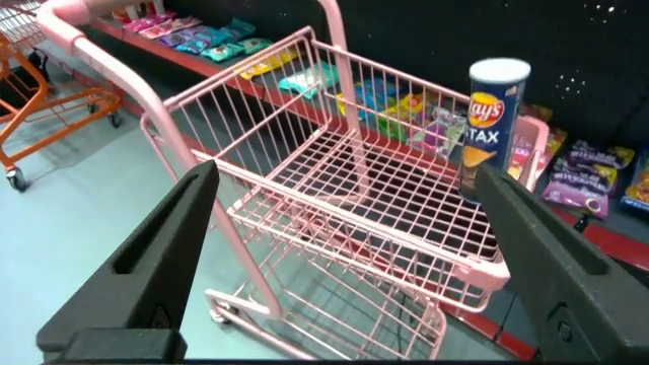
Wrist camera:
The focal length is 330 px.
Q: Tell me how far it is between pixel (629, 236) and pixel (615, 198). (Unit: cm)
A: 9.4 centimetres
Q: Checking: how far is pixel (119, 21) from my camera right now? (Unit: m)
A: 1.557 metres
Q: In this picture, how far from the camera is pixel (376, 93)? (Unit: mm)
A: 931 millimetres
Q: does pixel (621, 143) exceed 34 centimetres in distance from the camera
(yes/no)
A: yes
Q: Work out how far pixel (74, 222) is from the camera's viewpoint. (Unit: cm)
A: 131.8 centimetres
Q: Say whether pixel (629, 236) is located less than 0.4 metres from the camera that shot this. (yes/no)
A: no
